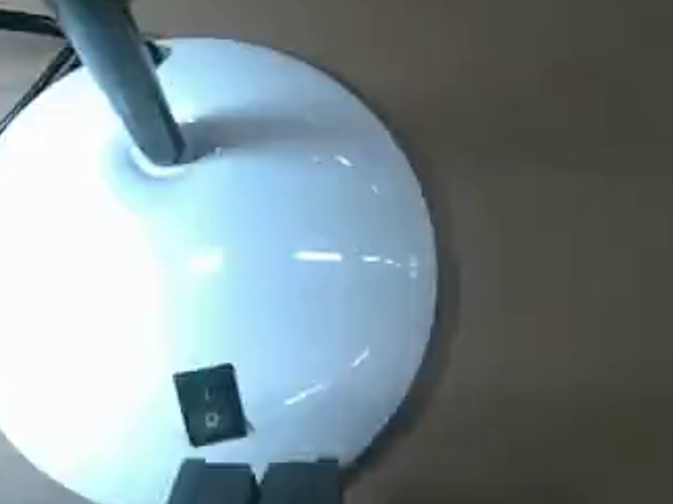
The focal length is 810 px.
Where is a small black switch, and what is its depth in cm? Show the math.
Position in the image: (208, 405)
Opposite edges: (202, 368), (220, 443)
Size in pixels = sqrt((220 - 202)**2 + (443 - 368)**2) = 77 px
Real size ~ 2.1 cm
Depth = focal length * real size / size in pixels = 810 * 2.1 / 77 = 22.1 cm
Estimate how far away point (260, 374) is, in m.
0.229
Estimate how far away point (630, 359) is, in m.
0.240
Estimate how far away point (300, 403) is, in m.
0.229
